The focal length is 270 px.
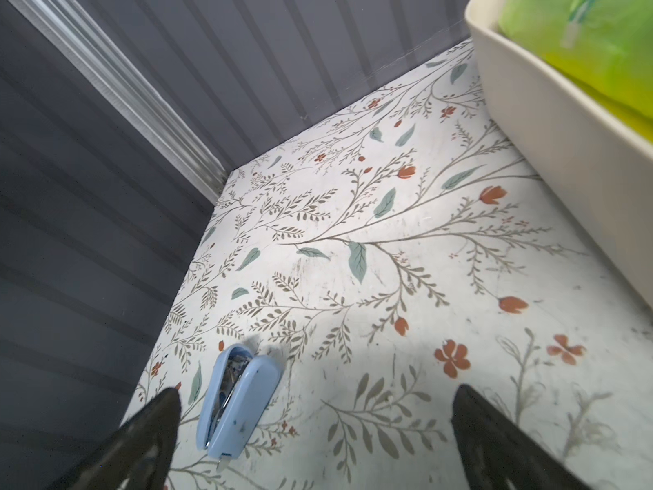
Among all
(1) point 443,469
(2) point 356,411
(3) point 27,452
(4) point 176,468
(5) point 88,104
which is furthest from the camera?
(5) point 88,104

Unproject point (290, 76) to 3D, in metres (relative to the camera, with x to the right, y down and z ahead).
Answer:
(-0.054, -0.233, 0.403)

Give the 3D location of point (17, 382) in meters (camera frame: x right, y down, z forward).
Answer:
(-0.297, 0.123, 0.249)

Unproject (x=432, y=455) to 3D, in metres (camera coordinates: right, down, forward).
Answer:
(0.047, 0.088, 0.125)

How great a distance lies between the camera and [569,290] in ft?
0.445

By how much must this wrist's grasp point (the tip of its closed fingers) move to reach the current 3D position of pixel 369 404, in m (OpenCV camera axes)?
(0.027, 0.030, 0.054)

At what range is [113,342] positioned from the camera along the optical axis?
32.6cm

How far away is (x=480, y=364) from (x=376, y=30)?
38.5 cm

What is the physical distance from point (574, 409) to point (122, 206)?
481 millimetres

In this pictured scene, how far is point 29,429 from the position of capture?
9.77 inches

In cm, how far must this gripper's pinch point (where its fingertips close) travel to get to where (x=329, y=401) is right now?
7.4

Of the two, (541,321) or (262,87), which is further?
(262,87)

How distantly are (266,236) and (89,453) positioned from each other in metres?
0.289

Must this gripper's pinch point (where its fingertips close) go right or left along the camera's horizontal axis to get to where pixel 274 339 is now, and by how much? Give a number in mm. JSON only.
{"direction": "left", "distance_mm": 36}

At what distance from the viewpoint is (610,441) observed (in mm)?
103

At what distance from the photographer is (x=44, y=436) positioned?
0.256 metres

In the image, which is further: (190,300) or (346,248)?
(190,300)

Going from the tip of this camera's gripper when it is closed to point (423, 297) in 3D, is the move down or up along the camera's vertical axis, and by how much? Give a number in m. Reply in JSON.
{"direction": "up", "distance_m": 0.021}

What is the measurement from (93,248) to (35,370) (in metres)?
0.134

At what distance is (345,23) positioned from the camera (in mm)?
355

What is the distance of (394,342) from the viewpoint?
6.38 inches

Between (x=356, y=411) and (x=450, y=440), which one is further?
(x=356, y=411)

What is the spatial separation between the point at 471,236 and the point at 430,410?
0.099 metres

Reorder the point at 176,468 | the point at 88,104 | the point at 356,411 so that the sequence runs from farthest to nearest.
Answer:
the point at 88,104, the point at 176,468, the point at 356,411

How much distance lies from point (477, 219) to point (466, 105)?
0.127 m

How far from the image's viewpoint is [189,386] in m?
0.221

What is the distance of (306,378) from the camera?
17.6 centimetres
